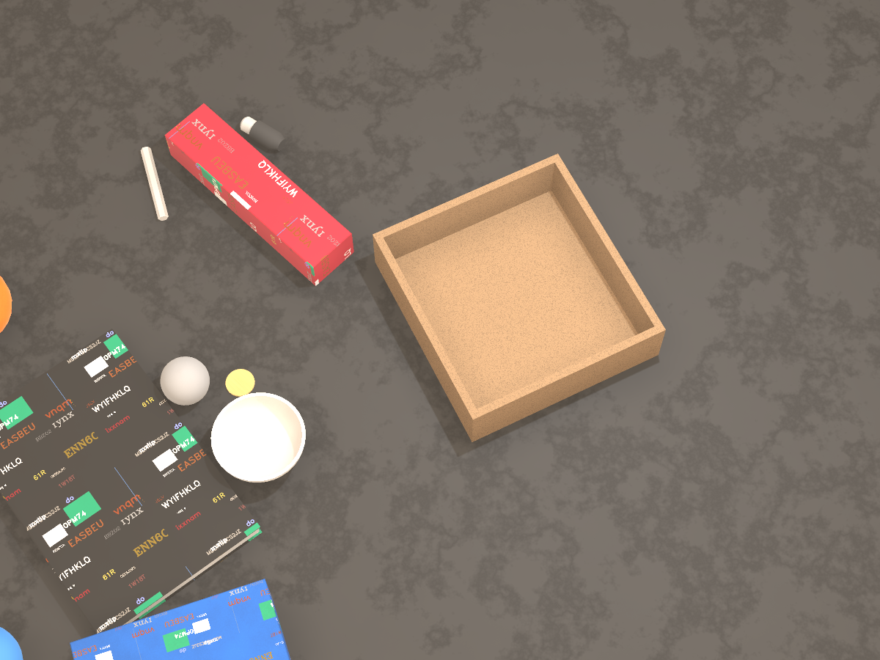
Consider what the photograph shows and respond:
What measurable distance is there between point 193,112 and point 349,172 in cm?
15.6

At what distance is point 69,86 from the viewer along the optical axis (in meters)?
1.548

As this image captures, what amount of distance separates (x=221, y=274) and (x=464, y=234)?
227mm

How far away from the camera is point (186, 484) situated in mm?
1361

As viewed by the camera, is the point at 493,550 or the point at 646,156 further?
the point at 646,156

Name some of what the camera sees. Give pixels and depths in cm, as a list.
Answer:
- ball (185,380): 137.4 cm
- bin (517,296): 144.8 cm

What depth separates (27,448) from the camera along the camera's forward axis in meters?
1.375

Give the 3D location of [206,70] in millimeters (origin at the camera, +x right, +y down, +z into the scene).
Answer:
(-228, -253, 1555)

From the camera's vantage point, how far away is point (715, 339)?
56.40 inches

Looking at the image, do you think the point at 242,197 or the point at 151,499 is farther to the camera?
the point at 242,197

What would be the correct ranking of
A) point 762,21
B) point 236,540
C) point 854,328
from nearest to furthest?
point 236,540
point 854,328
point 762,21

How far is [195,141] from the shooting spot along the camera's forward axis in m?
1.478

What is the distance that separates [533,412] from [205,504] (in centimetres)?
29.5

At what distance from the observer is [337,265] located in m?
1.462

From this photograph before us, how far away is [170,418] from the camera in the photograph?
4.547 feet

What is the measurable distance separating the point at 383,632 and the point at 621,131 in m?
0.533

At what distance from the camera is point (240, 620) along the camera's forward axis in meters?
1.267

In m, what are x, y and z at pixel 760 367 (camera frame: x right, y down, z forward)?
(0.286, 0.034, 1.421)
